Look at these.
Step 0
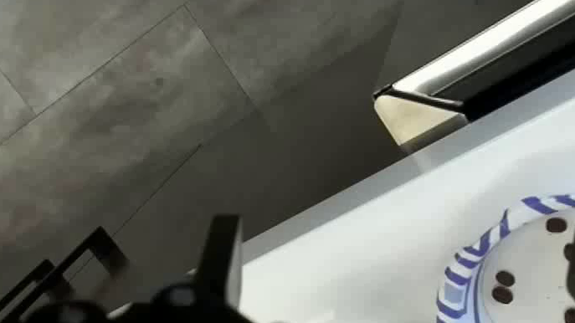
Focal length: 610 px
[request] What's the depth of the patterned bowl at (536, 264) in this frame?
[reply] around 343 millimetres
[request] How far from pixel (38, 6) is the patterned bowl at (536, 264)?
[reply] around 1350 millimetres
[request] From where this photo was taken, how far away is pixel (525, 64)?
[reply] around 361 millimetres
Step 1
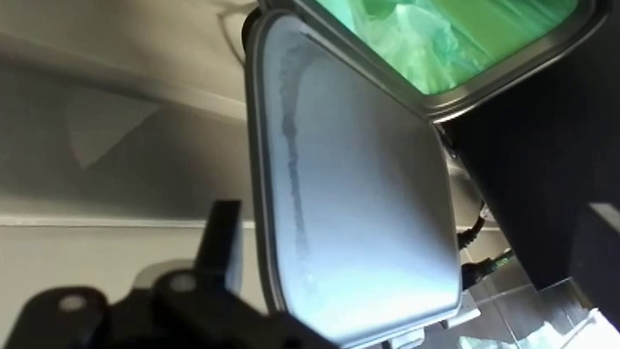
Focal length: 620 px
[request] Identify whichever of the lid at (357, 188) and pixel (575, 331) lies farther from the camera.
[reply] pixel (575, 331)
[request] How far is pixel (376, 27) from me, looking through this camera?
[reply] around 311 millimetres
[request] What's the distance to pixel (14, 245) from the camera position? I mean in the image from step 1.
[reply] around 272 millimetres
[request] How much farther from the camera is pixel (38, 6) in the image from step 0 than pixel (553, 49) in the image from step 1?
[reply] 1054 millimetres
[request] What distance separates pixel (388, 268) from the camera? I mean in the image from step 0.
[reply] around 373 millimetres
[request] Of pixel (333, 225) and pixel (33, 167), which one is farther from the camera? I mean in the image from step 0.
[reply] pixel (33, 167)
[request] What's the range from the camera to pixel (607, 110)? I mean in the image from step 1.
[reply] around 444 millimetres
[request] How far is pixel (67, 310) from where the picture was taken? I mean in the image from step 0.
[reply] around 106 millimetres
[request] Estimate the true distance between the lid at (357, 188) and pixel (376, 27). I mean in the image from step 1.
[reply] around 112 millimetres
